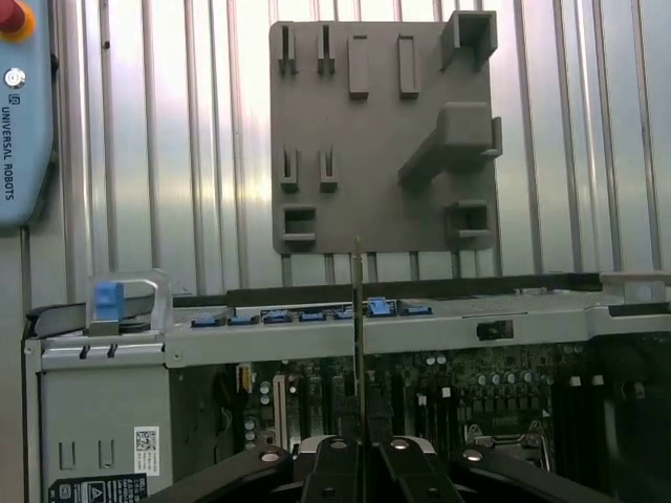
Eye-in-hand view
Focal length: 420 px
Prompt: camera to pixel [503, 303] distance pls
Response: 28.6cm

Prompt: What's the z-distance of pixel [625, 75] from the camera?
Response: 40.2cm

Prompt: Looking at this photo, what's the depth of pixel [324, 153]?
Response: 37.6cm

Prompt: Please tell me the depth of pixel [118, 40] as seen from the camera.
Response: 38.8cm

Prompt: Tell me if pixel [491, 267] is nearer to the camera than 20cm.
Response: no

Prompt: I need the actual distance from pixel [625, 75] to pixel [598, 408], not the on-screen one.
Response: 31.9cm

